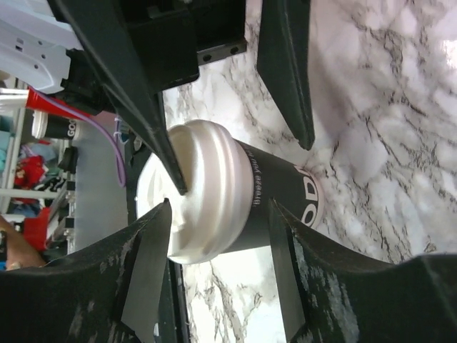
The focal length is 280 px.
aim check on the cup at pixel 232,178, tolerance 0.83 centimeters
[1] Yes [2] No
2
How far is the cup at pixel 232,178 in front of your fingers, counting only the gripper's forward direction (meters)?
0.006 meters
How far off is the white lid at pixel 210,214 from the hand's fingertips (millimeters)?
12 millimeters
